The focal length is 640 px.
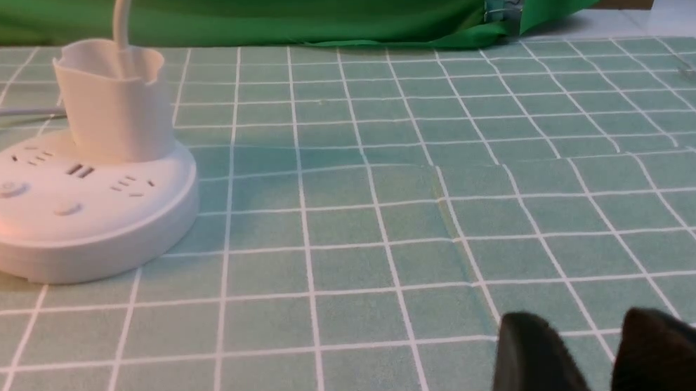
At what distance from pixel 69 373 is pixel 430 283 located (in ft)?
0.616

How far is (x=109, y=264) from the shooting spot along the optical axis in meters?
0.346

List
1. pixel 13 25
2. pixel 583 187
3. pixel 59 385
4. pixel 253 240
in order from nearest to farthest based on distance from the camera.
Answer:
pixel 59 385 < pixel 253 240 < pixel 583 187 < pixel 13 25

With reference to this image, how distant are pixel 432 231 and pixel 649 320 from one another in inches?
11.04

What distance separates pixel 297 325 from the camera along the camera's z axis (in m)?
0.326

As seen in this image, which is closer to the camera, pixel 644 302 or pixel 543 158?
pixel 644 302

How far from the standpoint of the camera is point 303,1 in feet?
2.068

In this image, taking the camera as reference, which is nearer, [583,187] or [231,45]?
[583,187]

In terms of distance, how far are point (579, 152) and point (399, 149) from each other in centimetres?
13.4

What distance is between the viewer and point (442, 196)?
42.5 cm

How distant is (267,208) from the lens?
1.342 feet

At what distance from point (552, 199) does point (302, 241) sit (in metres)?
0.171

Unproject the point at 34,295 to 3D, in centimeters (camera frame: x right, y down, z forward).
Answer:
(-16.6, 5.3, 33.8)

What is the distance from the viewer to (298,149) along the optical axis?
0.469 meters

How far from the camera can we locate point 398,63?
606mm

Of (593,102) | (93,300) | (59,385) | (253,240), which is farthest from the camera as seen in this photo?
(593,102)

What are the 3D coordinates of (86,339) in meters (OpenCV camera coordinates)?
(-0.129, 0.071, 0.314)

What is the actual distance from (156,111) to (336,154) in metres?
0.137

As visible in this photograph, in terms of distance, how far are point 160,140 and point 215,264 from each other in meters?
0.090

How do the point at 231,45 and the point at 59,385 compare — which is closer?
the point at 59,385

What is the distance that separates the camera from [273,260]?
0.367 metres

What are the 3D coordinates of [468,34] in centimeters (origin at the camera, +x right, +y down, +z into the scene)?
(11.8, -15.9, 62.9)

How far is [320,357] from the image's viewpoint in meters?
0.310
